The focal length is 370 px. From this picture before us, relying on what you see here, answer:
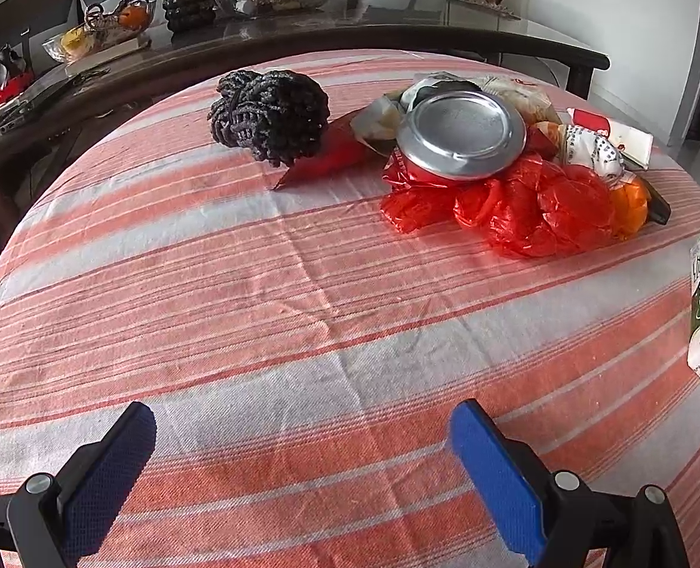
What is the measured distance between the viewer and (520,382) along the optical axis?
0.125 m

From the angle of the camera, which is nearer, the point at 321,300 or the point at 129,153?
the point at 321,300

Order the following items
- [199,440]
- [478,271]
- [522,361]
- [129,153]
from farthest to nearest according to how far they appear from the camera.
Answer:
1. [129,153]
2. [478,271]
3. [522,361]
4. [199,440]

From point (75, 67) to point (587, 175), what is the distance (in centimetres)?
74.3

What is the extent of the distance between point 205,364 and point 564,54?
0.821 metres

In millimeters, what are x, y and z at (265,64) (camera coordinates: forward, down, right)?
(393, -279, -97)

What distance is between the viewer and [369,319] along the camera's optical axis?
5.63 inches

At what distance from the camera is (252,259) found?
16.4cm

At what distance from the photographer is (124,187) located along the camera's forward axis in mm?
214

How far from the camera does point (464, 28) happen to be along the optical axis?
467 millimetres

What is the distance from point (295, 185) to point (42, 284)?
16.2cm

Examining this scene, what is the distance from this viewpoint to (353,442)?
11.1 centimetres

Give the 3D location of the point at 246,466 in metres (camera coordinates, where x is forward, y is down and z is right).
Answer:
(0.104, 0.059, -0.032)

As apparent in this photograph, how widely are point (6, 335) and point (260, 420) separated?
15.7 centimetres

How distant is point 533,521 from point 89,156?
37.9 cm

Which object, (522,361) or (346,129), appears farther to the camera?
(346,129)

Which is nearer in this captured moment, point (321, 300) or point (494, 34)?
point (321, 300)

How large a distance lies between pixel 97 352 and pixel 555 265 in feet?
0.722

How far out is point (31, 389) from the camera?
11.5cm

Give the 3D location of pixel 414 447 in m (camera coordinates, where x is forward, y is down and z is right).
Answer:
(0.110, 0.052, 0.022)

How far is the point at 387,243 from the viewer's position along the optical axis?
172 millimetres

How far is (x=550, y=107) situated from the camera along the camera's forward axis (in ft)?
0.582

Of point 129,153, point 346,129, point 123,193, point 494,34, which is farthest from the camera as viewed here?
point 494,34
